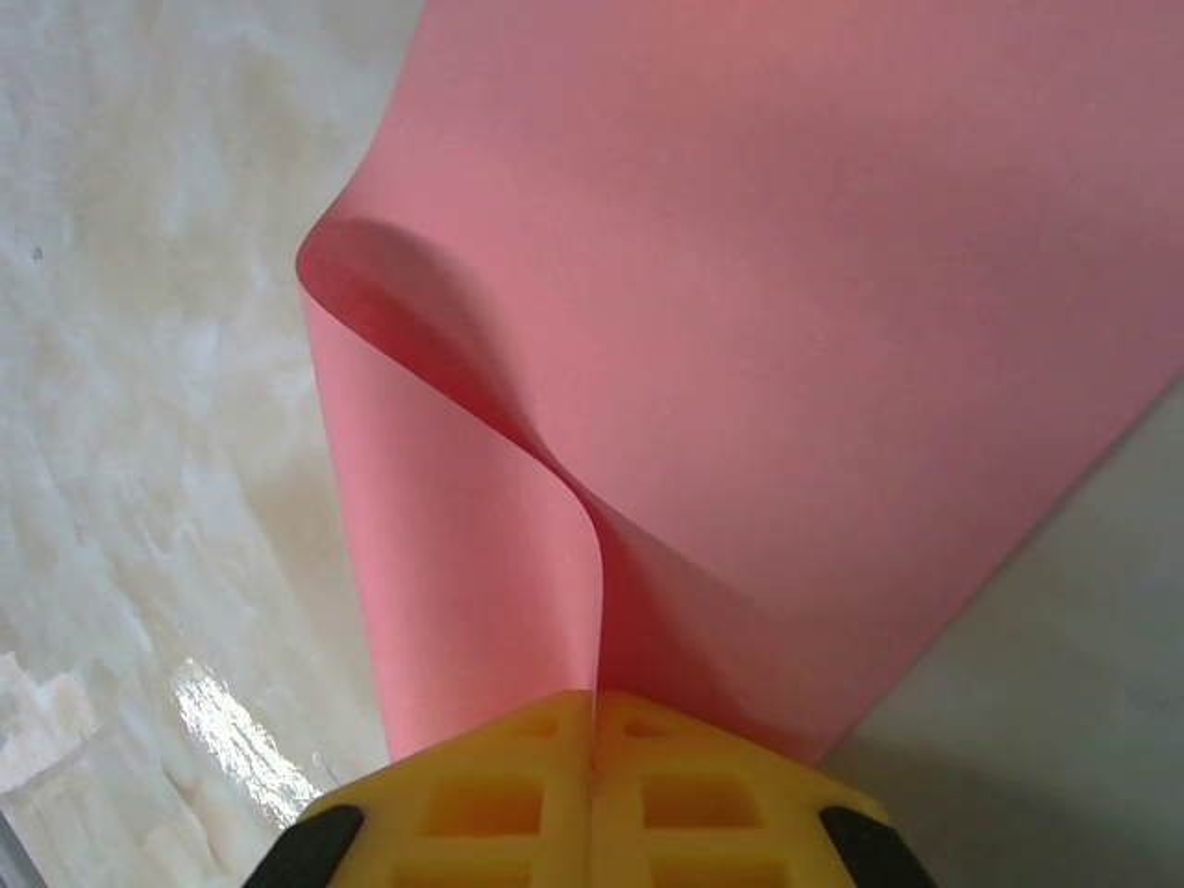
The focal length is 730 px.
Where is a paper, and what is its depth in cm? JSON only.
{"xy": [729, 315], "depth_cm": 7.8}
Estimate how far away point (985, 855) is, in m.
0.071
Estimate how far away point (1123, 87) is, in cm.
5.7
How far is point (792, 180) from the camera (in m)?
0.072
